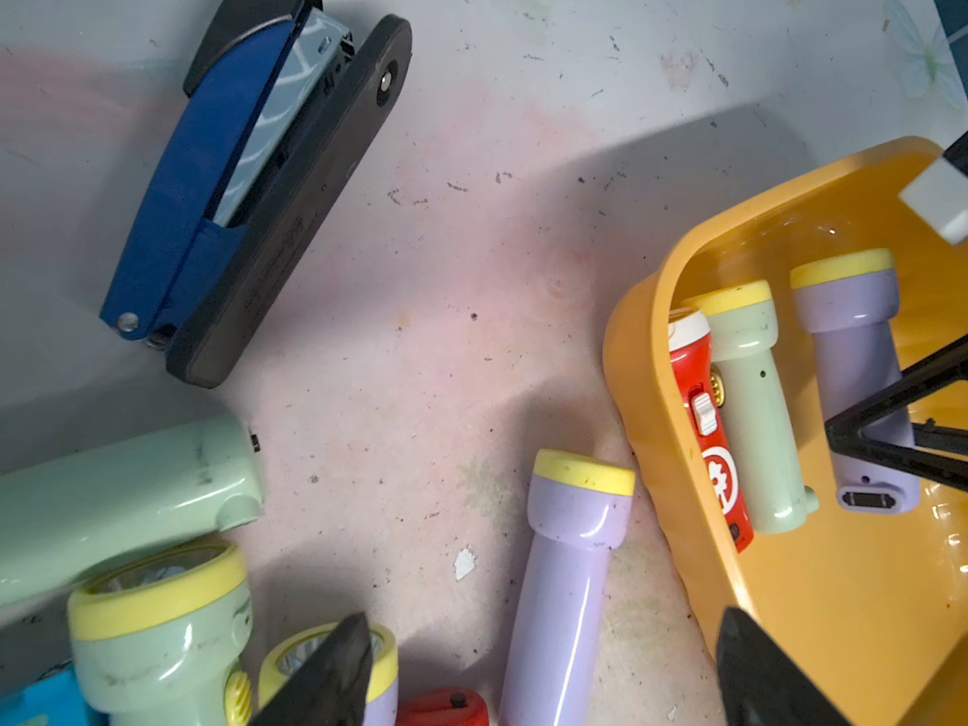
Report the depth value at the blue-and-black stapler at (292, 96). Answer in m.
0.188

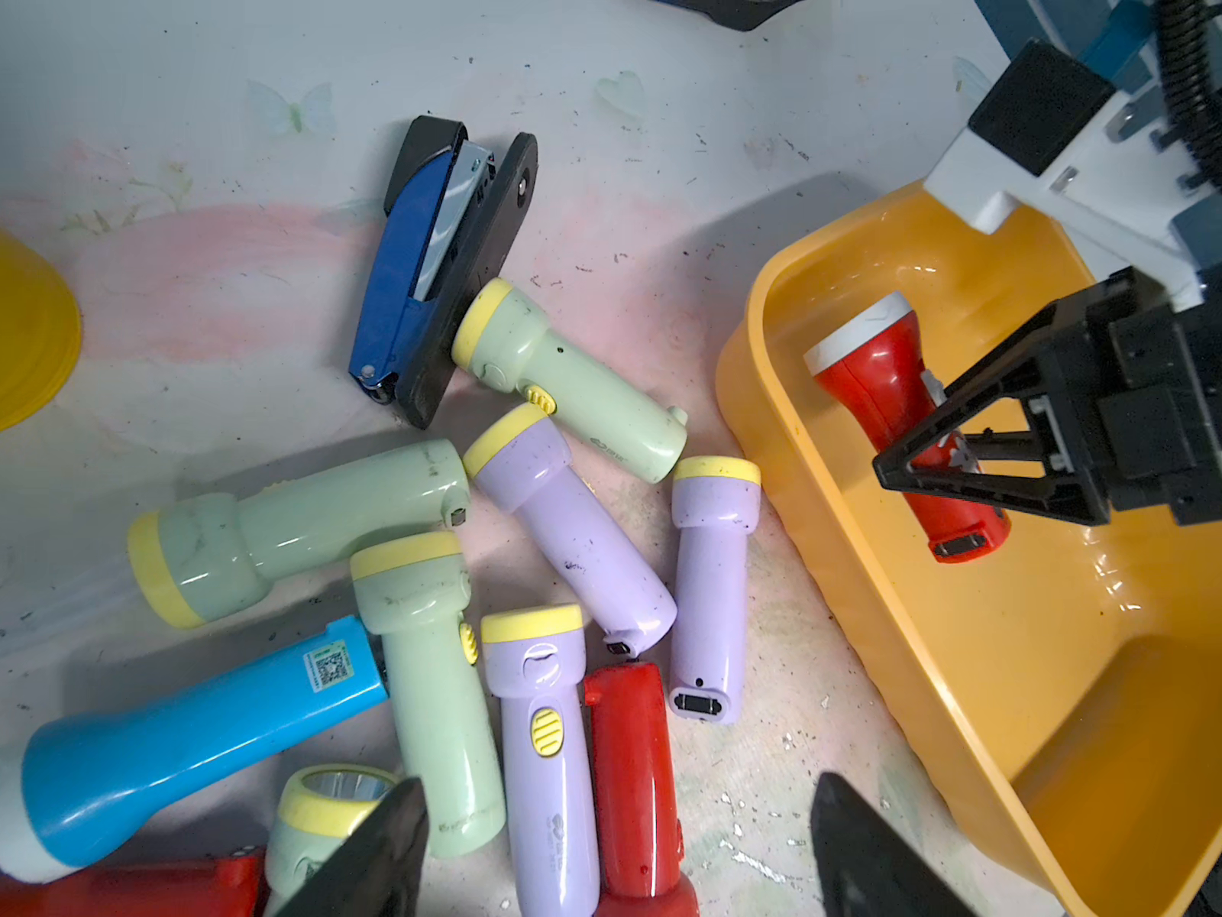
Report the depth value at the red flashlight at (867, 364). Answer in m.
0.229

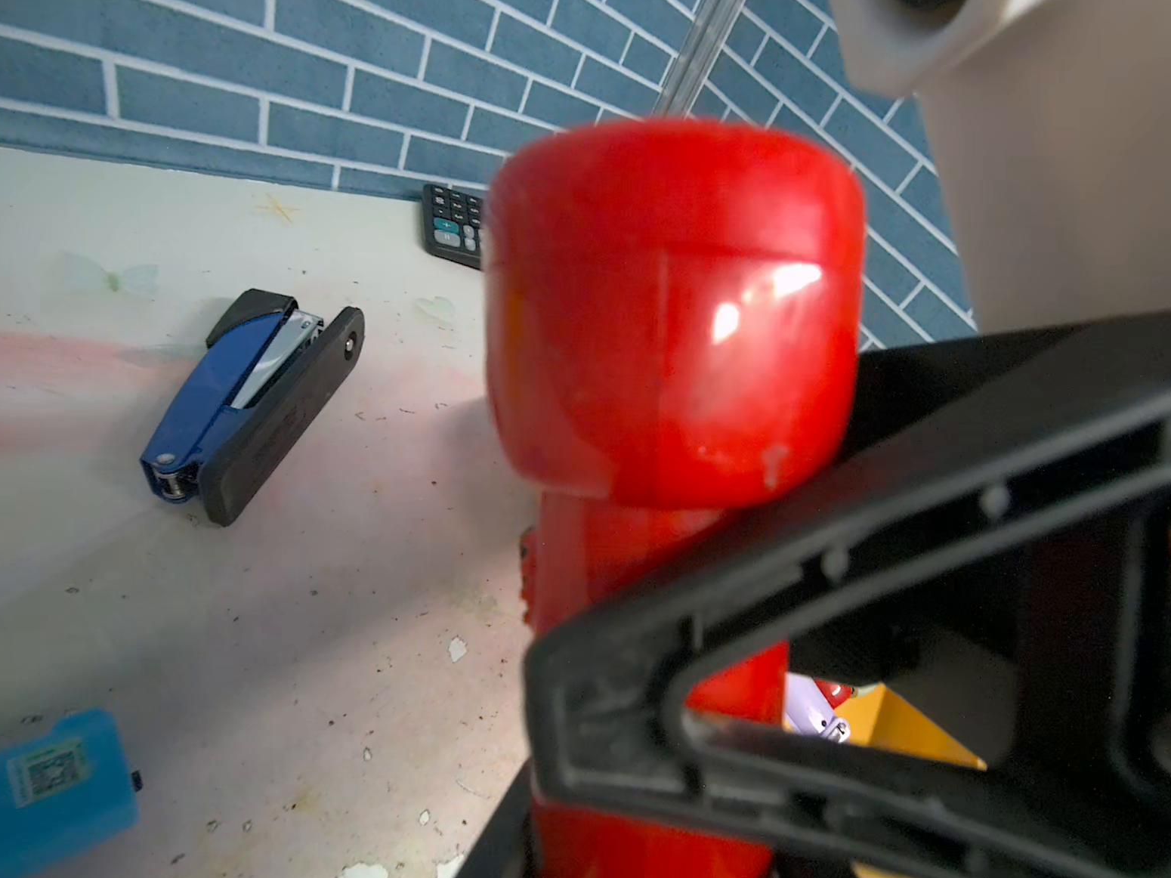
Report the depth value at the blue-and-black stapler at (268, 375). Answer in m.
0.270

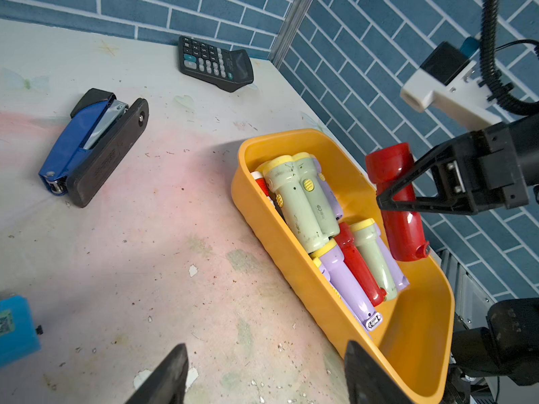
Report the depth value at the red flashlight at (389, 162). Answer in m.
0.241

